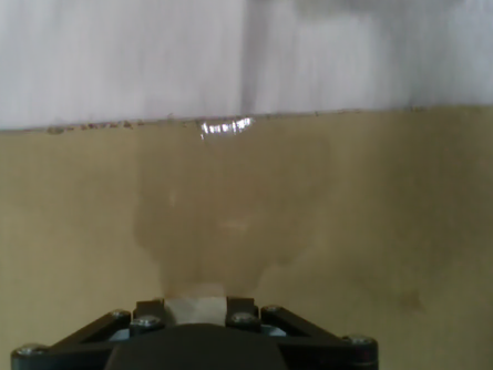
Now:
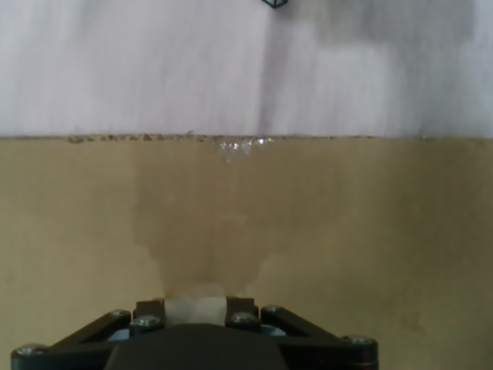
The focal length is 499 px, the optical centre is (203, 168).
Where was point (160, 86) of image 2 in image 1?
[138, 72]
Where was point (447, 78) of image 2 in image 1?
[436, 45]
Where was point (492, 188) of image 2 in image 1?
[490, 158]
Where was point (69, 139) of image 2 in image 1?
[48, 130]
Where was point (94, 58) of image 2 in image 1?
[71, 47]
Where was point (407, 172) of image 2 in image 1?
[397, 145]
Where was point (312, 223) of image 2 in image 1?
[301, 203]
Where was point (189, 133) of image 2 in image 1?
[170, 116]
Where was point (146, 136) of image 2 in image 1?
[126, 123]
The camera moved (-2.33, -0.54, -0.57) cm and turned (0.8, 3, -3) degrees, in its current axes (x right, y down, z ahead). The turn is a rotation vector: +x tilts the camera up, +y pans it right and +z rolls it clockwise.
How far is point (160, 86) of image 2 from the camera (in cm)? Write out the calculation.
Match in image 1: (138, 72)
Lens distortion: small
Without the rotation = (138, 72) rotated by (-0.8, -3, 3) degrees = (116, 74)
Disparity in x = 116 - 160 = -44 px
Pixels from centre = 116 - 203 = -87 px
Depth = (focal length · move right - pixels from centre · move ahead) / disparity = (499 · (-2.33) - (-87) · (-0.57)) / (-44) = (-1162.67 - 49.59) / (-44) = -1212.26 / (-44) = 27.6 cm
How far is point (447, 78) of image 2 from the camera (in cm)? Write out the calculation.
Match in image 1: (436, 45)
Lens distortion: small
Without the rotation = (436, 45) rotated by (-0.8, -3, 3) degrees = (410, 66)
Disparity in x = 410 - 447 = -37 px
Pixels from centre = 410 - 203 = 207 px
Depth = (focal length · move right - pixels from centre · move ahead) / disparity = (499 · (-2.33) - 207 · (-0.57)) / (-37) = (-1162.67 - (-117.99)) / (-37) = -1044.68 / (-37) = 28.2 cm
